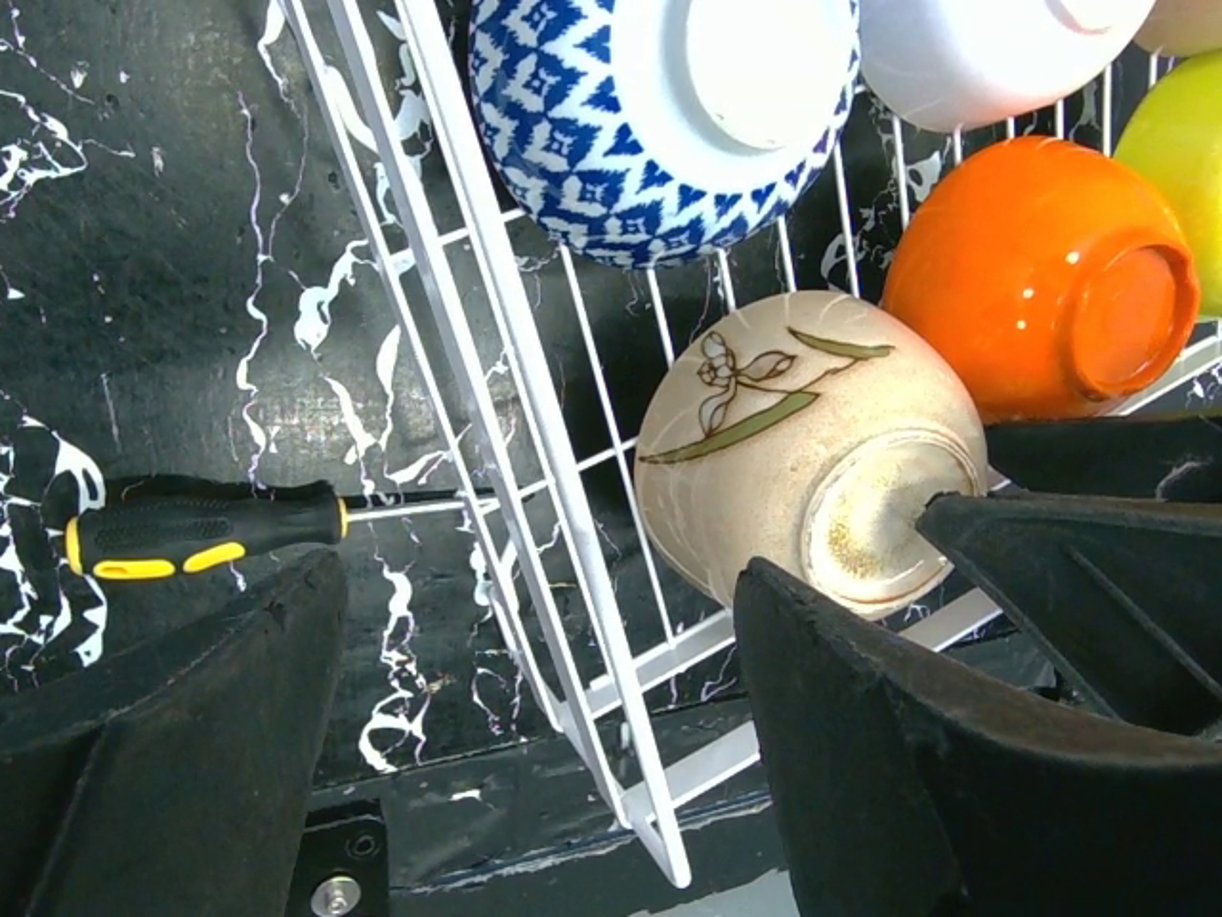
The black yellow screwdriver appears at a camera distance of 250 millimeters.
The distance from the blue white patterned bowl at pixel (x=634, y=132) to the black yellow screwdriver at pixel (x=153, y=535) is 182 millimeters.
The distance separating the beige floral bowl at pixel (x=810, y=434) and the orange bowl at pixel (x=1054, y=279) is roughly 111 millimeters.
